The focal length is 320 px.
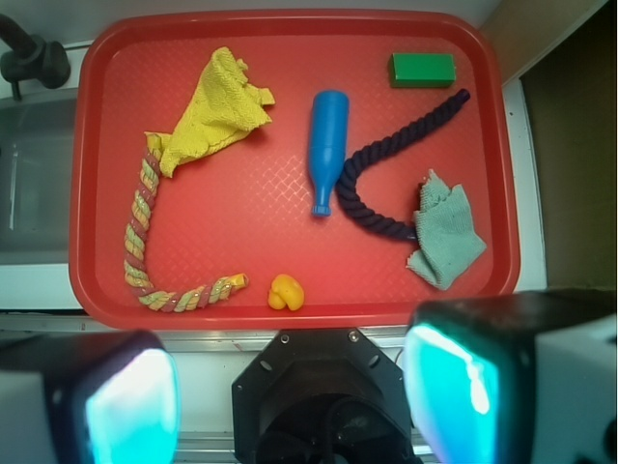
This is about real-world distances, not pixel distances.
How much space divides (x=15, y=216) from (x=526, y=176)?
496 mm

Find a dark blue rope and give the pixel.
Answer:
[386,155]

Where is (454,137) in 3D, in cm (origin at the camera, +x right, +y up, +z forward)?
(14.7, 9.0, 28.5)

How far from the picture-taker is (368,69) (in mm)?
291

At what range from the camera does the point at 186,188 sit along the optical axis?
280 millimetres

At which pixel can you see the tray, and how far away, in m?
(261, 223), 0.278 m

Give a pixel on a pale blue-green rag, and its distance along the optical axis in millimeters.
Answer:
(447, 232), 268 millimeters

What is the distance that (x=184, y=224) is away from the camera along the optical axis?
0.912ft

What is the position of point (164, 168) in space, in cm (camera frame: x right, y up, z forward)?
(-11.1, 5.9, 27.3)

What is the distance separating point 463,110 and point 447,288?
164mm

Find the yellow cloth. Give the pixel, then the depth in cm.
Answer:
[215,112], 27.1 cm

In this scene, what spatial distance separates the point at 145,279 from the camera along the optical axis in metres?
0.270

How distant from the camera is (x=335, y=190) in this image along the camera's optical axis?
0.913 feet

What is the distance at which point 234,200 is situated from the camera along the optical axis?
28.0cm

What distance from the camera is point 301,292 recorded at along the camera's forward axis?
264 mm

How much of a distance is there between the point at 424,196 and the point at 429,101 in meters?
0.094

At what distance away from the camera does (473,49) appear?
28.5 centimetres

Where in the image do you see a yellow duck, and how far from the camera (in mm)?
(285,293), 259 mm

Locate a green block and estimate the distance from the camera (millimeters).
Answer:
(423,71), 279 millimeters

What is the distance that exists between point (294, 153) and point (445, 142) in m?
0.138
